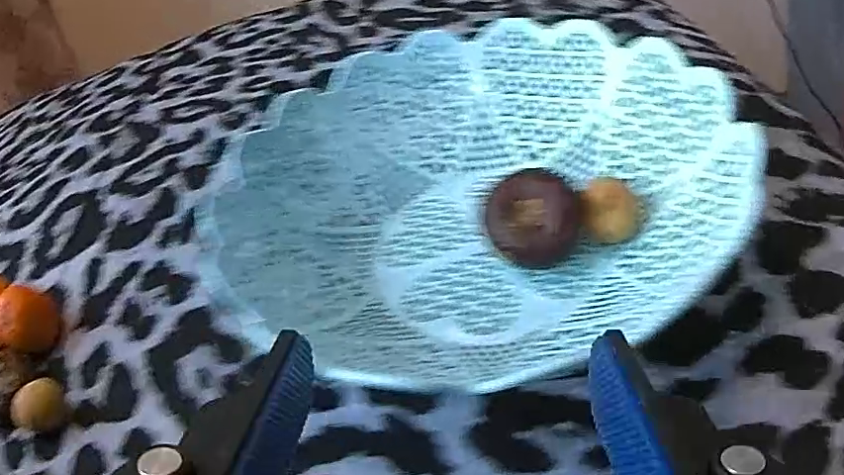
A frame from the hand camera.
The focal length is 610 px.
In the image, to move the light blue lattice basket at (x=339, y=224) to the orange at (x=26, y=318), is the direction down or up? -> Down.
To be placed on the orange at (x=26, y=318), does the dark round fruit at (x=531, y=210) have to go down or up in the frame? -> Down.
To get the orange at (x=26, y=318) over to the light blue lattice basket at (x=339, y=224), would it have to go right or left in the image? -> Right.
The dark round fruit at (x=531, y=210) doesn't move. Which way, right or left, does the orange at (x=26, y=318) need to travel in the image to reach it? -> Right.
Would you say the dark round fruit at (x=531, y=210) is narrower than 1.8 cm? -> Nope.
